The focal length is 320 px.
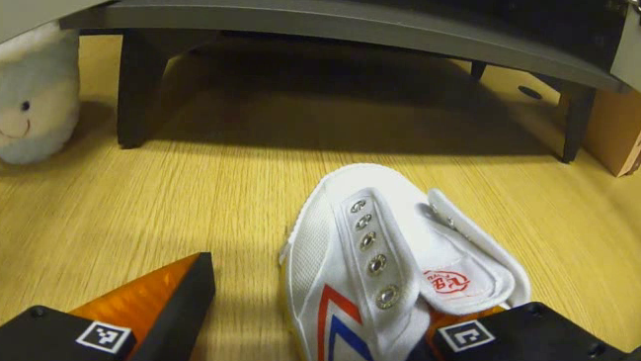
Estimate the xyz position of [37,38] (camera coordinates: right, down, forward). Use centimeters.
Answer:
(-17.6, -8.9, 11.7)

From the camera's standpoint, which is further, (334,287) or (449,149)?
(449,149)

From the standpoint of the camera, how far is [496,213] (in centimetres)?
23.3

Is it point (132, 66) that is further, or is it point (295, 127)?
point (295, 127)

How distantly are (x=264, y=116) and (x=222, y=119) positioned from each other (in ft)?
0.130

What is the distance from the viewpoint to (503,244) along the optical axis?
0.207 m

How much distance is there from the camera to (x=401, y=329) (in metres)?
0.094

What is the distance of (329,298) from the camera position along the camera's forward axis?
0.121 meters

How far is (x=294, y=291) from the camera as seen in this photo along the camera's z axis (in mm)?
136

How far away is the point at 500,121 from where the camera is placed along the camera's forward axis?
36.3cm

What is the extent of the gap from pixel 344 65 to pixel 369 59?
0.220ft

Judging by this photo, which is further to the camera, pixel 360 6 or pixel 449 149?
pixel 449 149

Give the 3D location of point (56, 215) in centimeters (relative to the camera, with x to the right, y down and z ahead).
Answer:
(-17.3, 3.8, 15.8)

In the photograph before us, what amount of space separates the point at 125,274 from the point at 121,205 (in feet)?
0.192

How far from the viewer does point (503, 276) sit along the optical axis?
4.31 inches

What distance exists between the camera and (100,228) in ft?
0.535

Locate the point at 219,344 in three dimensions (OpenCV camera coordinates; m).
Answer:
(-0.046, 0.096, 0.133)

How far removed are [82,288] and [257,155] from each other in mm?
169

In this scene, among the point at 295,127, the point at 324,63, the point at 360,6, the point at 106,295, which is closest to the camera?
the point at 106,295

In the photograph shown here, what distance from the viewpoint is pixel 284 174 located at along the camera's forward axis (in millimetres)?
234

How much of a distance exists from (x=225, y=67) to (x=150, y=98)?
0.603ft

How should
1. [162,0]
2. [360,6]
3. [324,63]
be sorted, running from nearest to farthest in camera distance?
[162,0]
[360,6]
[324,63]

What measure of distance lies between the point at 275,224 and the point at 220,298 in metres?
0.065
